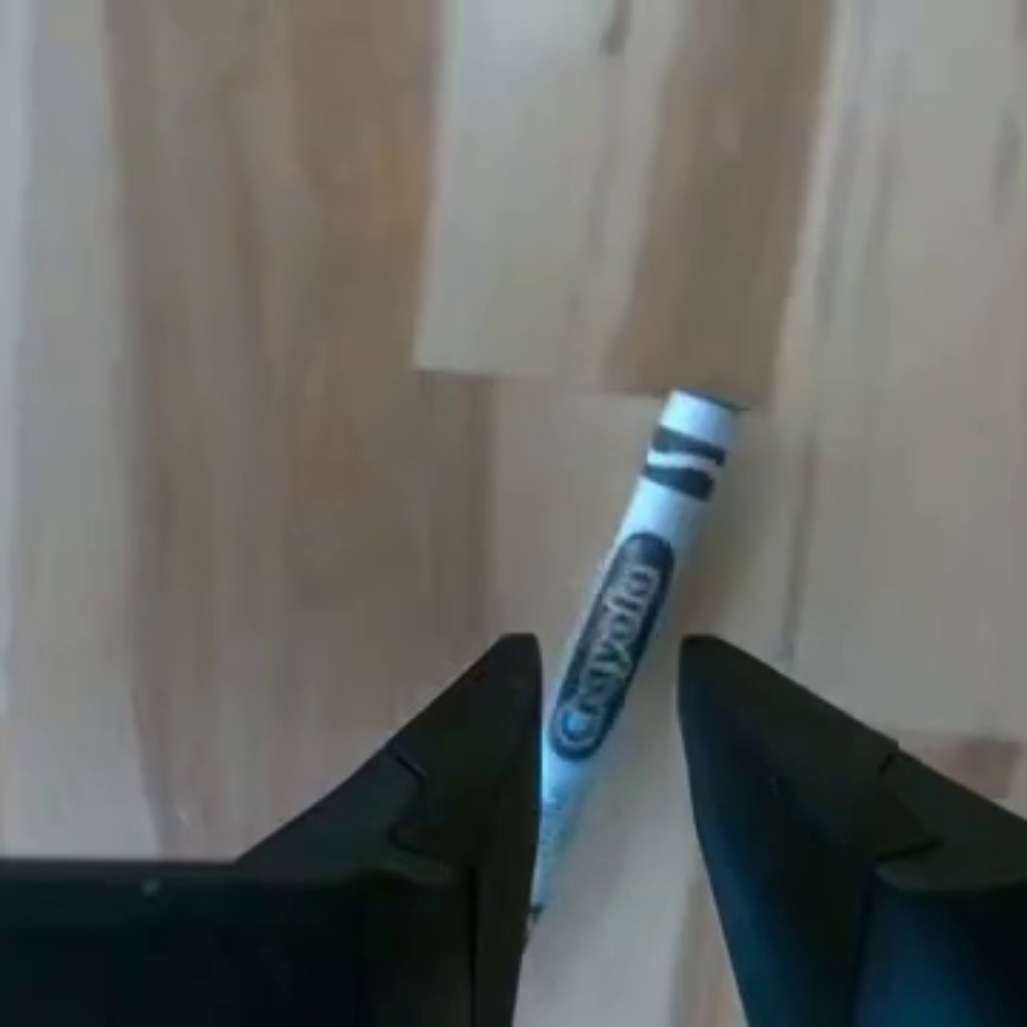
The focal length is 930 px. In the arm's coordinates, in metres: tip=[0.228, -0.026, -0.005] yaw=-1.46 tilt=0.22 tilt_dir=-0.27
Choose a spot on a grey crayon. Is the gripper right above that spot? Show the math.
Grey crayon: pixel (626, 611)
Where the gripper would land: (618, 671)
Gap right in the picture ≈ 0.001 m
Gap up in the picture ≈ 0.008 m
Picture right, in the arm's axes = (cos(yaw), sin(yaw)) = (cos(-1.46), sin(-1.46)) = (0.111, -0.994)
Picture up, in the arm's axes = (-sin(yaw), cos(yaw)) = (0.994, 0.111)
Move = gap right × picture right + gap up × picture up = 0.001 × (0.111, -0.994) + 0.008 × (0.994, 0.111) = (0.008, 0.000) m
Target = tip + move = (0.228, -0.026) + (0.008, 0.000) = (0.236, -0.026) m
Length of the move = √(0.008² + 0.000²) = 0.008 m
Lined up (within 0.02 m)? 0.008 < 0.02, so yes
